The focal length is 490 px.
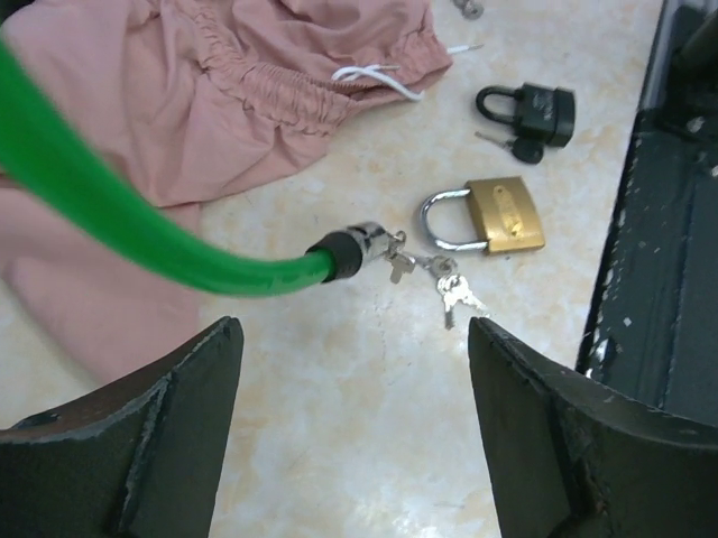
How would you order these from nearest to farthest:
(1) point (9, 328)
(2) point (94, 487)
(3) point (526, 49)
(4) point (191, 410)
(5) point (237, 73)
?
(2) point (94, 487), (4) point (191, 410), (1) point (9, 328), (5) point (237, 73), (3) point (526, 49)

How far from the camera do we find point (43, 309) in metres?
0.304

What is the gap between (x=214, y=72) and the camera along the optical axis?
1.241 feet

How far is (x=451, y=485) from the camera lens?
32.4cm

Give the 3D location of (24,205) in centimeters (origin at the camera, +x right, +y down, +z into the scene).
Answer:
(-20.9, -3.9, 29.7)

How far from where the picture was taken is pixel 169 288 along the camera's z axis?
323mm

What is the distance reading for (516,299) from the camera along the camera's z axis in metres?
0.385

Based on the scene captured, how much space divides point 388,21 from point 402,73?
47 millimetres

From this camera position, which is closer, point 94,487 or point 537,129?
point 94,487

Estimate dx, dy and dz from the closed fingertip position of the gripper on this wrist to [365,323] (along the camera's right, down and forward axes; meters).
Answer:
(0.006, 0.021, 0.209)

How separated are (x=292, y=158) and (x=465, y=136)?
0.532ft

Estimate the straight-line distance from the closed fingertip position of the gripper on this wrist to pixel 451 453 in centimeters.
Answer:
22.1

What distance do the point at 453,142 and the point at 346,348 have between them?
0.700 ft

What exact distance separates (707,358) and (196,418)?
421 mm

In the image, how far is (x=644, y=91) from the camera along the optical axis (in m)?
0.505

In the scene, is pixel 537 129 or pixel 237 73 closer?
pixel 237 73

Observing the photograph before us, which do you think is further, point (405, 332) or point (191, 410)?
point (405, 332)

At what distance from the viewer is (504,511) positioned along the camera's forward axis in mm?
112

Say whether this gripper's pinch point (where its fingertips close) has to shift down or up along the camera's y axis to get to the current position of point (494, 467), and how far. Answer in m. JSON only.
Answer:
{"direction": "down", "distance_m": 0.030}

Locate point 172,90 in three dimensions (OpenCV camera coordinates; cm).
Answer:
(-13.5, -13.0, 34.8)

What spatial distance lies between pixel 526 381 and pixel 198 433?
0.070 meters

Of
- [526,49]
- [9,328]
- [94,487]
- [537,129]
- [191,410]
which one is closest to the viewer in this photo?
[94,487]

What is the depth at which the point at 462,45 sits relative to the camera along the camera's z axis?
487 mm

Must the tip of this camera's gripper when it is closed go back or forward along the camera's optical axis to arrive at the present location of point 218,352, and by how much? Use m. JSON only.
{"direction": "back", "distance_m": 0.029}

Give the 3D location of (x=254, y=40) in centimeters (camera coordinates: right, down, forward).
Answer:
(-9.2, -20.0, 42.1)

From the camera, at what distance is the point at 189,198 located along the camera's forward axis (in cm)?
35.0

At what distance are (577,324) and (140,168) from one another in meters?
0.349
